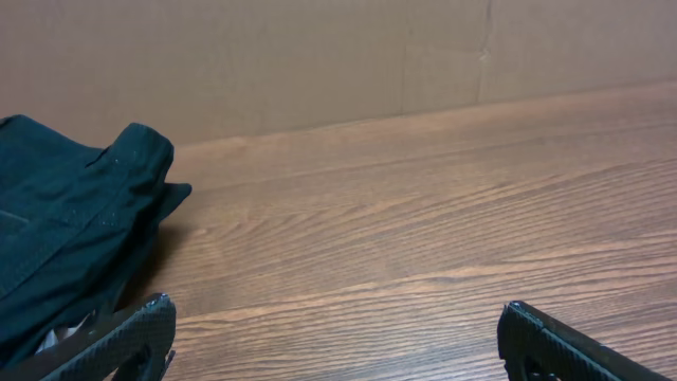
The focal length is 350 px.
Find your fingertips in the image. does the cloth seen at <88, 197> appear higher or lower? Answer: Higher
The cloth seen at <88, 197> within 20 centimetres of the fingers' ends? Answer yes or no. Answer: No
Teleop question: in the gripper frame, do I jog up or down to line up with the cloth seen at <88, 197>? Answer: Down
